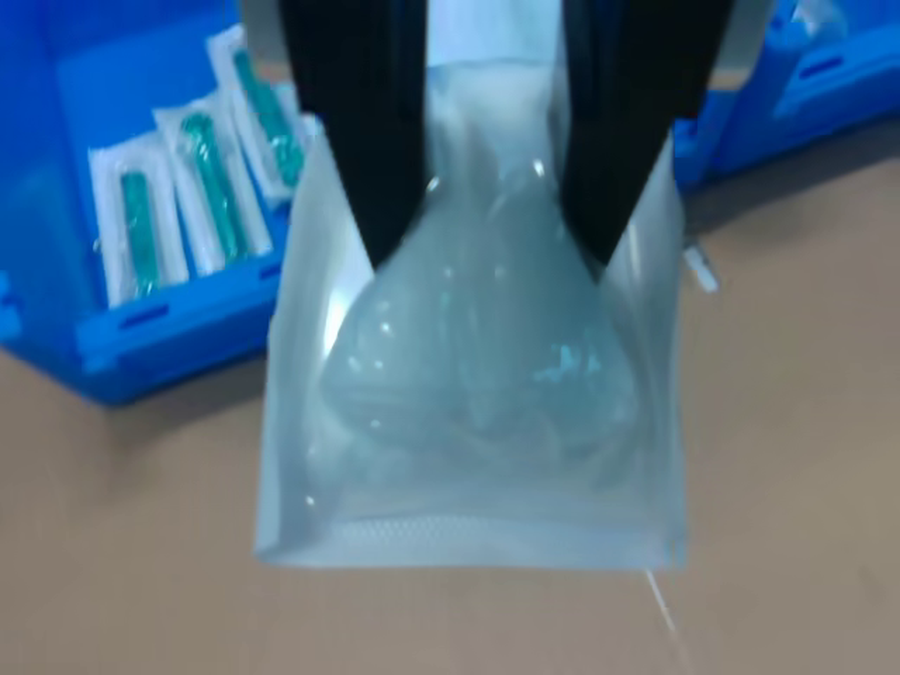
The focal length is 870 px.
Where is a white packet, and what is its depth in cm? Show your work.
Location: (138, 155)
Endpoints: (99, 225), (175, 212)
Apparent span = √((175 - 99)² + (225 - 212)²) = 77 px
Real span ≈ 3.7 cm
Depth = focal length · real span / apparent span = 870 · 3.7 / 77 = 41.8 cm
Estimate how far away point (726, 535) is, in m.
0.34
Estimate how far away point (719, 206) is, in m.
0.42
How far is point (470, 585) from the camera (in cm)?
34.4
